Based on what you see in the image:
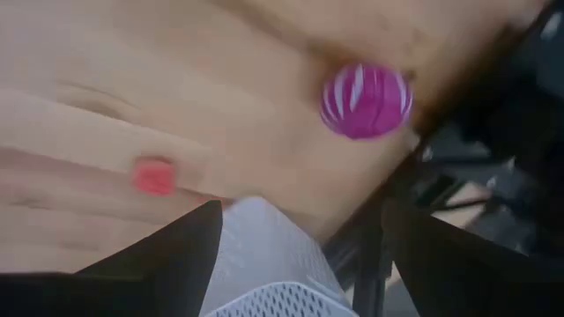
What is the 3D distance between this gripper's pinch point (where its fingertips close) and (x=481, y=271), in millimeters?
58

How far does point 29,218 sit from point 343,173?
0.245 m

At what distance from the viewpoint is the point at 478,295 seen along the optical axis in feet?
0.207

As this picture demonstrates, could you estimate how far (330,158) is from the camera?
0.806ft

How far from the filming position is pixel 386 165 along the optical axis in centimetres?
27.2

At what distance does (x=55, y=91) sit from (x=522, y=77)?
29.8 cm

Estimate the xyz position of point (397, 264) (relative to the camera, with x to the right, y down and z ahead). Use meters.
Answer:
(0.040, 0.035, 0.096)

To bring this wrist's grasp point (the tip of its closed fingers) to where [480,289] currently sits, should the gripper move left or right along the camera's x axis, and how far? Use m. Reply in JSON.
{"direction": "right", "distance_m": 0.034}

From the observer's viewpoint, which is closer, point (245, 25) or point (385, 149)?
point (245, 25)

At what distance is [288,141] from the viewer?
8.67 inches

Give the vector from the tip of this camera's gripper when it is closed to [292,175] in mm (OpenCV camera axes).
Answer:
(0, -6, 137)

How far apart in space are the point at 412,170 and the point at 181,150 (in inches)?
8.06

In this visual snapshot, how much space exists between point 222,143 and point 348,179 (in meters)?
0.128

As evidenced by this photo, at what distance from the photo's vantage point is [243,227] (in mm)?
231

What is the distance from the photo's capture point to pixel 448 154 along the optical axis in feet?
0.812

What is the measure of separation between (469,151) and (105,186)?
288mm

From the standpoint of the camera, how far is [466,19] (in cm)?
19.5

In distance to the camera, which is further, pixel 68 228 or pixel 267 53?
pixel 68 228

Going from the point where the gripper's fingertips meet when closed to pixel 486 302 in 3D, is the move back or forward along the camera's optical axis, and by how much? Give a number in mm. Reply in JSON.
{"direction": "back", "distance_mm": 48}

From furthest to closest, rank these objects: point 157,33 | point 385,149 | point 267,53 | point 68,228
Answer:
point 385,149, point 68,228, point 267,53, point 157,33

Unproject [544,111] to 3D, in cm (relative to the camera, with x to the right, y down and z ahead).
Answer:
(16.1, -3.0, 17.2)

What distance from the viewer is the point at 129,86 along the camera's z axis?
0.161 meters

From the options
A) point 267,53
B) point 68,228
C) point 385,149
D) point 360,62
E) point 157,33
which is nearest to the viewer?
point 157,33

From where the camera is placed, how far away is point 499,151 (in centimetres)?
20.1

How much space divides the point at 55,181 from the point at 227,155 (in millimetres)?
114

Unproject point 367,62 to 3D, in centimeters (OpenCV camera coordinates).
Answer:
(6.0, -6.8, 19.6)
